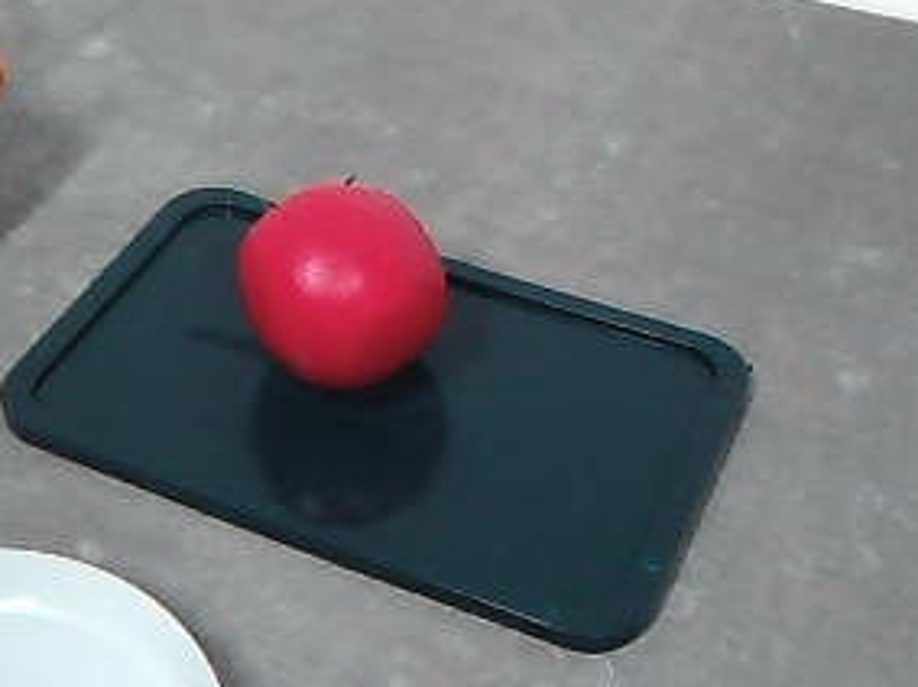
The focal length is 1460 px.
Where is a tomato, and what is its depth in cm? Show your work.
Location: (342, 280)
Edge pixels: (296, 192), (388, 375)
Span in pixels = √((388 - 296)² + (375 - 192)²) = 205 px
Real span ≈ 7.6 cm
Distance = focal length × real span / span in pixels = 1460 × 7.6 / 205 = 54.1 cm
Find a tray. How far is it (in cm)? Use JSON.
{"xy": [523, 481], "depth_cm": 54.4}
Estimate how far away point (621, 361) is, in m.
0.589
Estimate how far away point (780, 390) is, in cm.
58.5
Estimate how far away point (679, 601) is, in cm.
51.4
